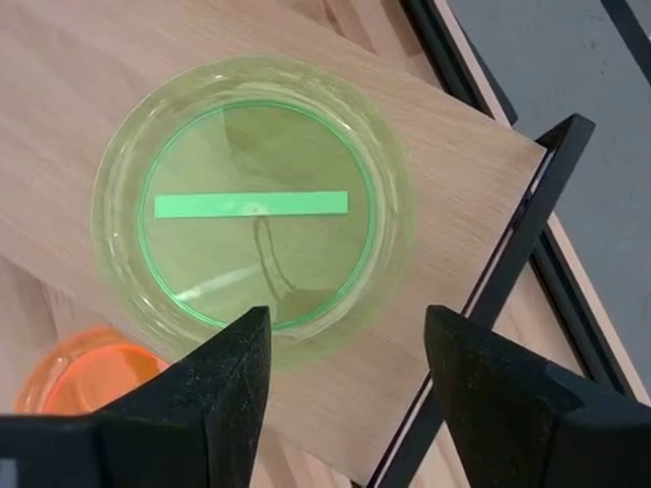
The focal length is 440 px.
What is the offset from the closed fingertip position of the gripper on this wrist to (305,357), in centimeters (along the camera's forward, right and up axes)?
(11.0, -1.7, -3.8)

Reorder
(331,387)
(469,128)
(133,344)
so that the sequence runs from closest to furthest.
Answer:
(331,387) → (469,128) → (133,344)

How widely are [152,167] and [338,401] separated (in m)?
0.156

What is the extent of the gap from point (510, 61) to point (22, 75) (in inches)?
63.31

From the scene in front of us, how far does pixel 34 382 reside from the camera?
1.132ft

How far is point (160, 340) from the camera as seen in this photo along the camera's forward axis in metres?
0.217

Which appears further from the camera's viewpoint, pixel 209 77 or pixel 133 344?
pixel 133 344

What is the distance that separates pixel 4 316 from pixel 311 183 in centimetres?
30.0

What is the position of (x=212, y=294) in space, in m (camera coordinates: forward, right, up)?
(0.224, -0.058, -0.026)

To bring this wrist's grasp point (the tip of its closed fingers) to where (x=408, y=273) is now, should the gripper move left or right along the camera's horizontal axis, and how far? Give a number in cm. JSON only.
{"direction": "right", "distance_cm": 3.6}

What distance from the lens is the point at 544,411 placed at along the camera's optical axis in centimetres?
6.1

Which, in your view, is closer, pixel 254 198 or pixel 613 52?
pixel 254 198

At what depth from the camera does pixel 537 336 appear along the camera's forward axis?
14.58 inches

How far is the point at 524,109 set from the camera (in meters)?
1.495

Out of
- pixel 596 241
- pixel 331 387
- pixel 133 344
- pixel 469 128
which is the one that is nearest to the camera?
pixel 331 387

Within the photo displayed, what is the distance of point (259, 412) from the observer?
0.296ft

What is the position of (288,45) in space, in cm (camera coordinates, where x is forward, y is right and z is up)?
(25.2, -2.2, 11.5)

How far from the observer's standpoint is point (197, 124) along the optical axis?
23.9 centimetres

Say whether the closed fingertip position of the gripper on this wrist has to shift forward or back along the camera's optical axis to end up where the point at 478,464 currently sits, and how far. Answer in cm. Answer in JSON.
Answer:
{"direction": "back", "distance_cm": 2.8}

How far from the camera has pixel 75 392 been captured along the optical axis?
345 millimetres

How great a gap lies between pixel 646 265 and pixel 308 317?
1.580m

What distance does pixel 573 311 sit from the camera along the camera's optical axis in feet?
1.200

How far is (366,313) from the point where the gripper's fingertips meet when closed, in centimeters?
11.7

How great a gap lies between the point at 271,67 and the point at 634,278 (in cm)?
156.1

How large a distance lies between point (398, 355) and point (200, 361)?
16.4cm

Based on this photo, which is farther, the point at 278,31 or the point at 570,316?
the point at 570,316

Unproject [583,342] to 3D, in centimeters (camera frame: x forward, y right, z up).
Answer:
(36.4, 21.2, -8.1)
